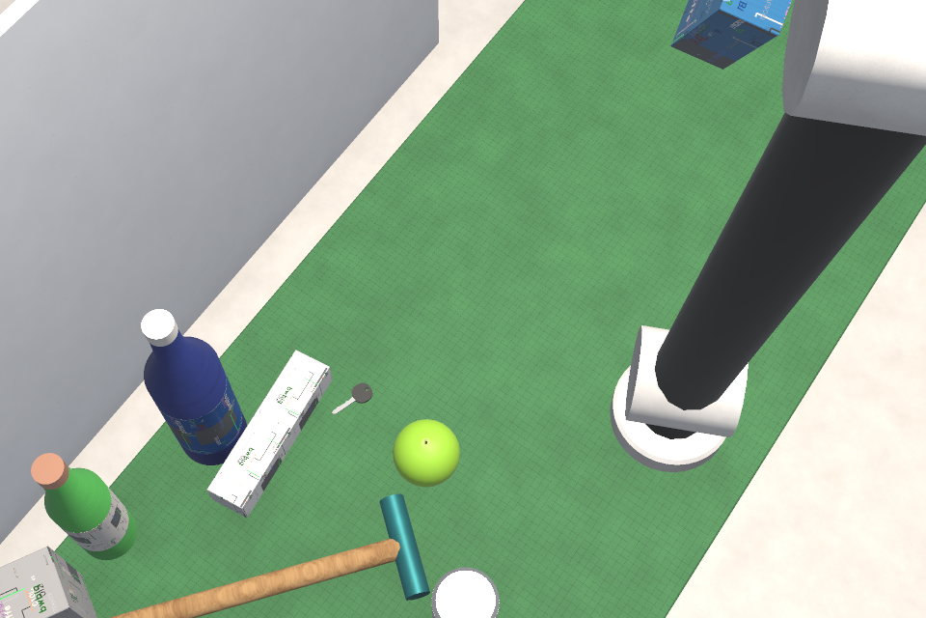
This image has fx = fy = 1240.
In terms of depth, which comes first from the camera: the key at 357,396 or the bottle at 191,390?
bottle
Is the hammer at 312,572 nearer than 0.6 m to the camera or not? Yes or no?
no
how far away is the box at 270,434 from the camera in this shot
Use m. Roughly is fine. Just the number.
1.4
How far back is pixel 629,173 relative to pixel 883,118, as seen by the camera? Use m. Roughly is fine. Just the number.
0.9
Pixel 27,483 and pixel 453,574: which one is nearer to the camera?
pixel 453,574
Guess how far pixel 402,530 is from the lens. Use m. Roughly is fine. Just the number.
1.3
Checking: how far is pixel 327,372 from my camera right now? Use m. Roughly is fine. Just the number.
1.4
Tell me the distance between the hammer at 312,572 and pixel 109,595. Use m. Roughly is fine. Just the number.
0.2
